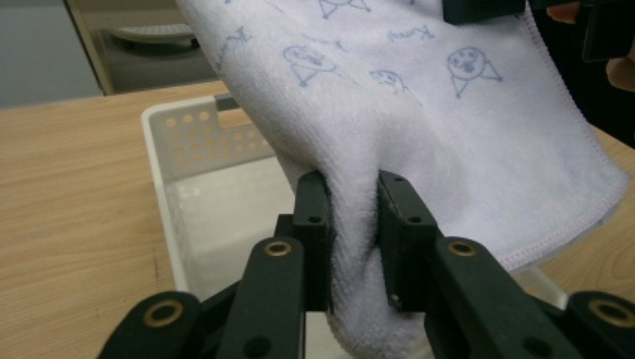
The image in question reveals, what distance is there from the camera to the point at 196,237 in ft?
0.958

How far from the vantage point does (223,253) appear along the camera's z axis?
0.933 ft

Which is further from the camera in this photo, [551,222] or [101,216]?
[101,216]

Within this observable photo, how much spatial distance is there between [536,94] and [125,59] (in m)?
1.867

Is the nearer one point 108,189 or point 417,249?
point 417,249

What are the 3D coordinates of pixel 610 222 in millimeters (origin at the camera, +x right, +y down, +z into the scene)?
(331, 48, 365)

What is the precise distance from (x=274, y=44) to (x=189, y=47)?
6.307ft

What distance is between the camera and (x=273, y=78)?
0.318 ft

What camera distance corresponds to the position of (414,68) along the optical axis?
16.7 centimetres

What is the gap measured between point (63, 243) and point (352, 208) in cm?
29.6

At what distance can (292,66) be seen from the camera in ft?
0.325

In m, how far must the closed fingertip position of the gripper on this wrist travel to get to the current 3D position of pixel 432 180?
0.038

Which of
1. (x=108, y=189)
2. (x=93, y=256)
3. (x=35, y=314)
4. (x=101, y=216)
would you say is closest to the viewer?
(x=35, y=314)

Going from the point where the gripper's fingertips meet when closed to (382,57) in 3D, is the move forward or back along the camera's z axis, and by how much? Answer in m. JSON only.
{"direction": "forward", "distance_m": 0.049}

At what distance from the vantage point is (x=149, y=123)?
0.911ft

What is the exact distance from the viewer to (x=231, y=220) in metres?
0.310

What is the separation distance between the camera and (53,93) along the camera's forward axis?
1.185 m

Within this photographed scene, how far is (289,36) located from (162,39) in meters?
1.838

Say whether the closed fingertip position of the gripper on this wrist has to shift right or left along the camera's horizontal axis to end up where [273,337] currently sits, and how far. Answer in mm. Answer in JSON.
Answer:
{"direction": "left", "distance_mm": 16}

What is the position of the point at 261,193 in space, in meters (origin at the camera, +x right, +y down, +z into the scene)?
(-0.058, 0.014, 0.337)

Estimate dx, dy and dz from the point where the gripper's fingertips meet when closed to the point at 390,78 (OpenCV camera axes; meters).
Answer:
(0.025, -0.056, 0.042)

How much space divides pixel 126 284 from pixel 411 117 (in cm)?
25.5

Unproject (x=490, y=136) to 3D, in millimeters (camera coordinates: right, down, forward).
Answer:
(88, -22, 165)

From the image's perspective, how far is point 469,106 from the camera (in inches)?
6.67

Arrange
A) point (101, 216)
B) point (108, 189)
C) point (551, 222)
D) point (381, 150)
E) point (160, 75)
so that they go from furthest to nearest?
point (160, 75)
point (108, 189)
point (101, 216)
point (551, 222)
point (381, 150)

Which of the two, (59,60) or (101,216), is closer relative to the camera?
(101,216)

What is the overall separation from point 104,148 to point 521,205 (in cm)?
39.7
